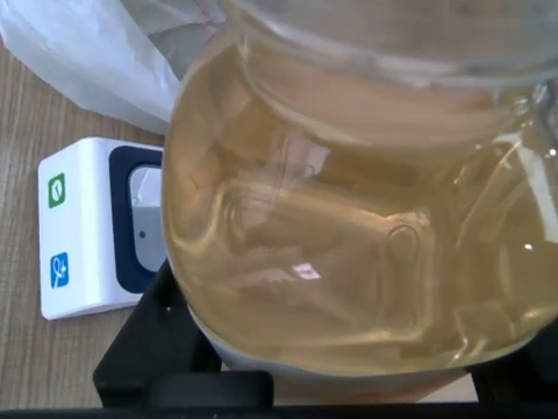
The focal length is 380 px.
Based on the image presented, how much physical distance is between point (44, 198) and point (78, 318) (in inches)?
2.99

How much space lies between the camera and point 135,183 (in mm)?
231

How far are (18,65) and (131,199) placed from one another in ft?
0.404

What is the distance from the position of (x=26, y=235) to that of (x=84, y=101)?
3.76 inches

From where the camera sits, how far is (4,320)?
21.3cm

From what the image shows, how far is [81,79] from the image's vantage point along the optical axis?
0.793 feet

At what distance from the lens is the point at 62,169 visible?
228mm

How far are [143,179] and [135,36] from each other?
0.276ft

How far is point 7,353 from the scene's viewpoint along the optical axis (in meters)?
0.210

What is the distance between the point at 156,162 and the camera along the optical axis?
24.4 centimetres

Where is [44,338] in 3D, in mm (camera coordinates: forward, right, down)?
(225, -135, 74)

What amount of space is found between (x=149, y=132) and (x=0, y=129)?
9.5 centimetres

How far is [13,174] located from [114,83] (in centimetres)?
8.1

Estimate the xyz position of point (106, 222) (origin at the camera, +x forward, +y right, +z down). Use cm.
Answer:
(21.3, -9.4, 0.7)

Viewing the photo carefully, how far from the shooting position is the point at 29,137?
0.810 ft

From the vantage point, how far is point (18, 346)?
0.704 ft

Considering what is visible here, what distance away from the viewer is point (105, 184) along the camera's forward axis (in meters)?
0.218

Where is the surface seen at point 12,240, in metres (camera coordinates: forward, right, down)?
(0.226, -0.154, 0.018)
